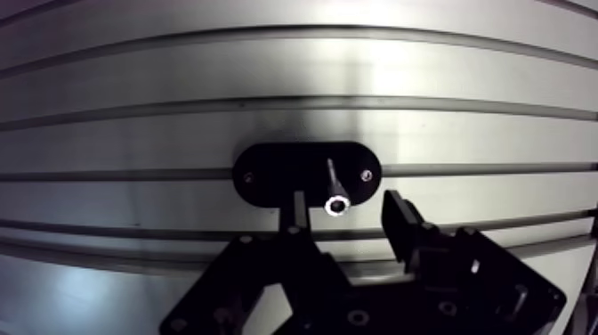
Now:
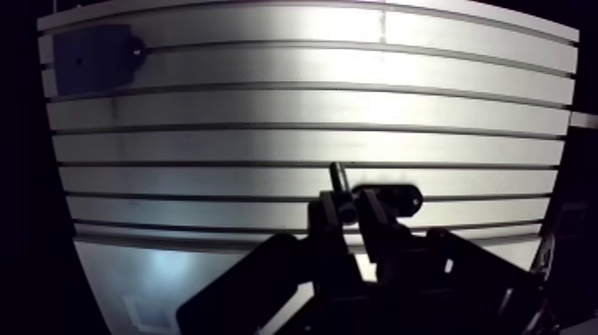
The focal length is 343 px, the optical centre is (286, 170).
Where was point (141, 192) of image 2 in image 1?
out of view
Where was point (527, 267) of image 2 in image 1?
[575, 290]
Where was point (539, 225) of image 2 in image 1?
[591, 221]
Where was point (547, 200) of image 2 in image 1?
[597, 176]
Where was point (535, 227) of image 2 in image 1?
[585, 224]
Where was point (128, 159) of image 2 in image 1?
out of view
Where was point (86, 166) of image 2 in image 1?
out of view
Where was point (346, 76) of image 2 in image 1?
out of view
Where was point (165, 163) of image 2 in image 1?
[4, 129]
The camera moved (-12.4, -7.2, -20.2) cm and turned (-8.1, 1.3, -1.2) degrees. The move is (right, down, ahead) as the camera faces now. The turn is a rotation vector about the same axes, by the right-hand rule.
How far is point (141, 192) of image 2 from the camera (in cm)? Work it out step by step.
Same point in image 1: out of view, so can't triangulate
Depth by eye ≈ 45.4 cm
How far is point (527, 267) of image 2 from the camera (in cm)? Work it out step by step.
Same point in image 1: (575, 290)
Lens distortion: too large to triangulate
Depth by eye ≈ 48.3 cm
